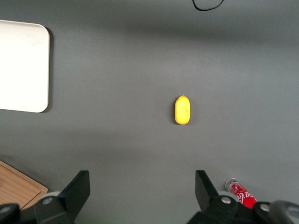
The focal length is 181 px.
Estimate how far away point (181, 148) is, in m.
0.594
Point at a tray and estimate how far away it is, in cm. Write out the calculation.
Pixel: (23, 65)
Edges: (25, 23), (25, 111)
Size in the image = 111 - 23 = 88 px
Real size ≈ 26.9 cm
Distance from the camera = focal length · real size / size in the image = 181 · 26.9 / 88 = 55.3 cm
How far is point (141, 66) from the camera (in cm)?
55.8
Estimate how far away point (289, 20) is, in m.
0.544
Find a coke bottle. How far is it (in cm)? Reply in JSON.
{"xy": [240, 191], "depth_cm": 54.0}
